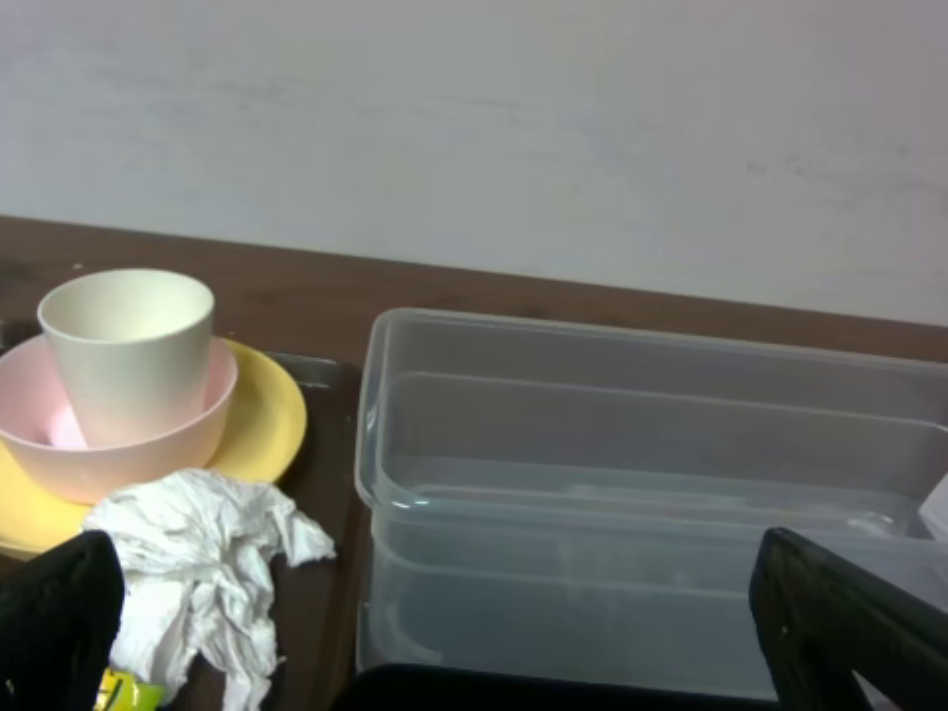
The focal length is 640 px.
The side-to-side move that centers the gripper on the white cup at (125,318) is 15.0 centimetres to the left.
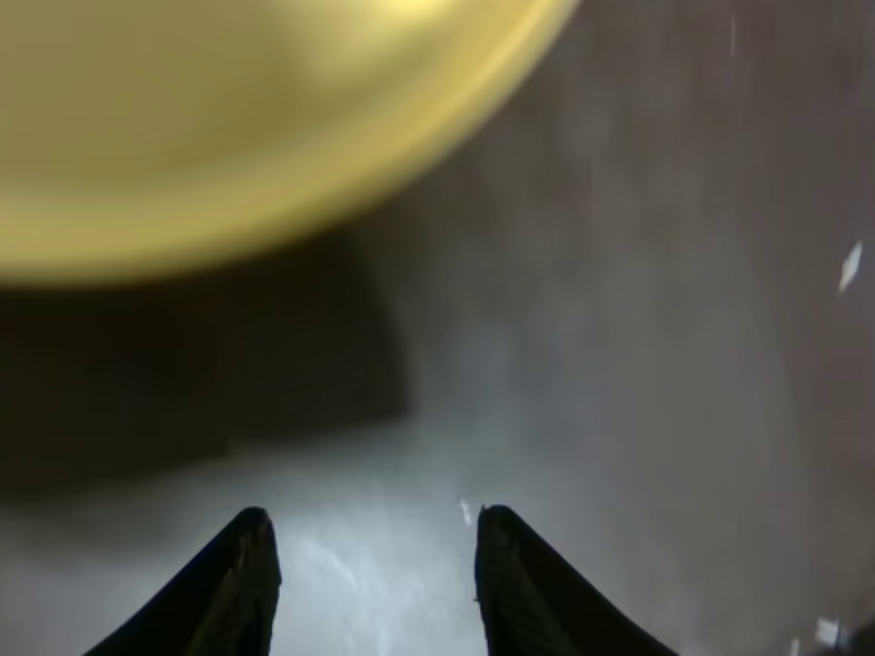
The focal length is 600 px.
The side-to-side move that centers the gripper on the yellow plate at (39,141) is 5.4 centimetres to the left.
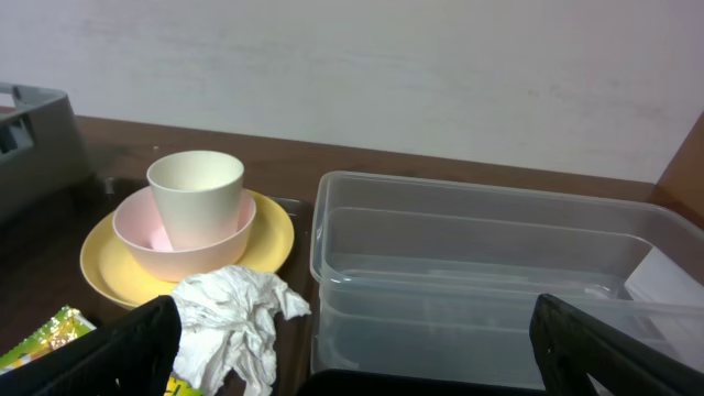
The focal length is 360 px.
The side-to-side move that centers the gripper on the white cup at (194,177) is 14.1 centimetres to the left.
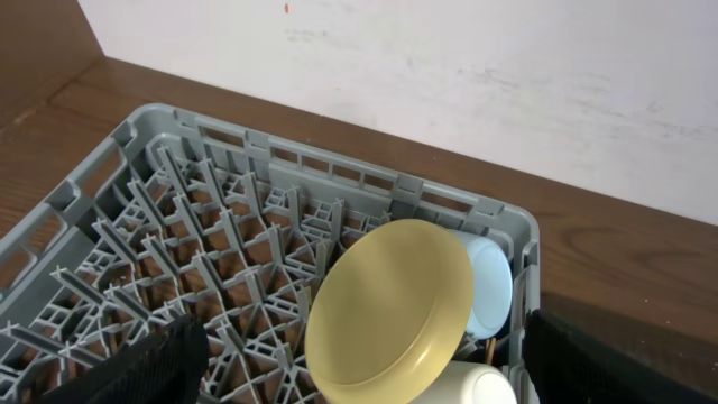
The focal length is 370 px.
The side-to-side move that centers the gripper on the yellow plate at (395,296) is 2.9 centimetres to the right.
